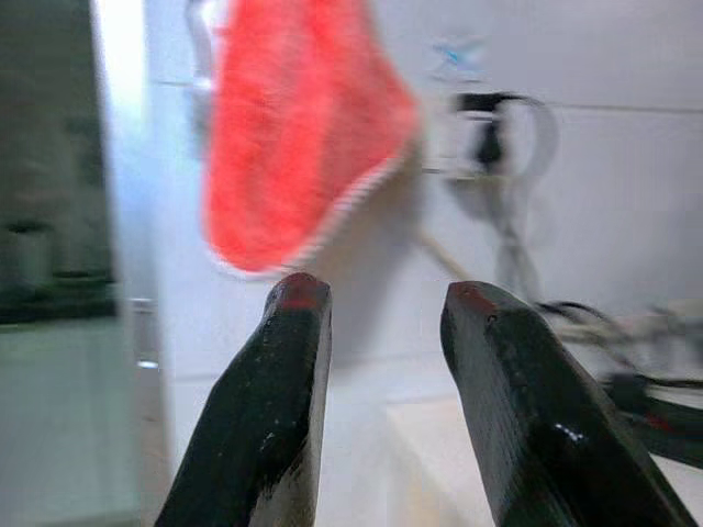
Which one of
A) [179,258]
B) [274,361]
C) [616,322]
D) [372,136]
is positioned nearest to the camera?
[274,361]

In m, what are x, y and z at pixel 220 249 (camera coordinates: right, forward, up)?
(-0.091, 0.307, 0.006)

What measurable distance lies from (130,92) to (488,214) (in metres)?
0.376

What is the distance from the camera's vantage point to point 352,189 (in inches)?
13.62

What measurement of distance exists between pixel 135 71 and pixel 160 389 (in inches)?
12.01

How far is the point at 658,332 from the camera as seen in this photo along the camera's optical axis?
549 millimetres

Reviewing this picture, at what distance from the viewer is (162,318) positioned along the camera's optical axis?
436mm

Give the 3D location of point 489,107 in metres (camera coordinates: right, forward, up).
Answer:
(0.135, 0.436, 0.149)

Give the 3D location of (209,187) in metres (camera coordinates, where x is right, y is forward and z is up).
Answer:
(-0.102, 0.318, 0.051)

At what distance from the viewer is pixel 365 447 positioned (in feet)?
1.609

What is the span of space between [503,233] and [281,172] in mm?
283

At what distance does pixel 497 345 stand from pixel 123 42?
1.487 ft

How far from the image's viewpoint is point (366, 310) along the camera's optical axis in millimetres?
472

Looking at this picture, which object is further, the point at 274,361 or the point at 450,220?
the point at 450,220

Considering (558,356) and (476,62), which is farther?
(476,62)

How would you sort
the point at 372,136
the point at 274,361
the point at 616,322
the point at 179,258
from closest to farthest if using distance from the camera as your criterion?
the point at 274,361 → the point at 372,136 → the point at 179,258 → the point at 616,322

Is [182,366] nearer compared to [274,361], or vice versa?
[274,361]

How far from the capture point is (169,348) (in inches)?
17.36

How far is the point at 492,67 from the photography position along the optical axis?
470mm

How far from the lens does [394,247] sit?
469 mm

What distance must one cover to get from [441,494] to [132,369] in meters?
0.313

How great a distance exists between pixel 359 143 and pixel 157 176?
20.3cm

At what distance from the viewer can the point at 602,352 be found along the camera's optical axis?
53.2 centimetres
